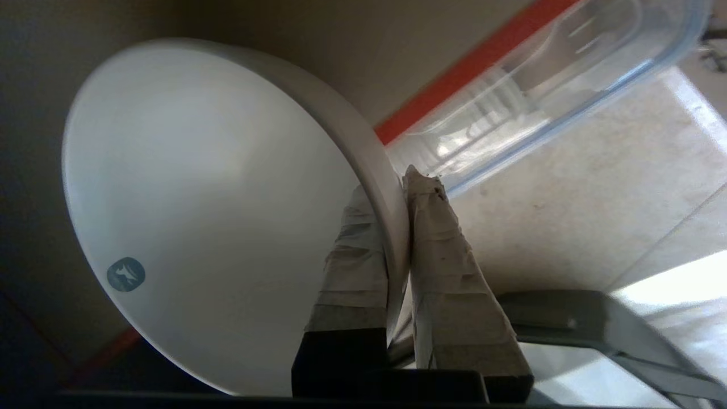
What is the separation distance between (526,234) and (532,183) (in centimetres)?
9.3

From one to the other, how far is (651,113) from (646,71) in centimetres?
30.4

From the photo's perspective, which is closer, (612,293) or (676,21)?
(676,21)

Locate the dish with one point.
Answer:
(216, 209)

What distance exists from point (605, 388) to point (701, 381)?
0.102 meters

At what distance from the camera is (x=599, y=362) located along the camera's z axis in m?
0.439

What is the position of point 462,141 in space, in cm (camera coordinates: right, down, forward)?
(9.0, -6.0, 34.1)

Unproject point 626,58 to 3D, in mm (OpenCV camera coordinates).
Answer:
(200, -113, 279)

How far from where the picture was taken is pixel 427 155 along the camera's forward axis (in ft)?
1.175

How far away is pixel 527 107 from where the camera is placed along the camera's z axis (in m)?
0.314

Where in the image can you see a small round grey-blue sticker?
[125,274]

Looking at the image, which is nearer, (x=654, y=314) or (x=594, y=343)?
(x=594, y=343)

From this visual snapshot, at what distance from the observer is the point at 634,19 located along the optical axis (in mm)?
266

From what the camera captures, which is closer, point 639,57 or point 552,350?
point 639,57

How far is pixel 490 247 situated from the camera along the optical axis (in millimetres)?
672

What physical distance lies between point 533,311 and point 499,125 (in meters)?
0.300

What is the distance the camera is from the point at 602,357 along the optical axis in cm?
43.8

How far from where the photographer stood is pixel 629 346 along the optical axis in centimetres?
46.6

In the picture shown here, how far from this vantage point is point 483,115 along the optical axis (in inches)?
12.84
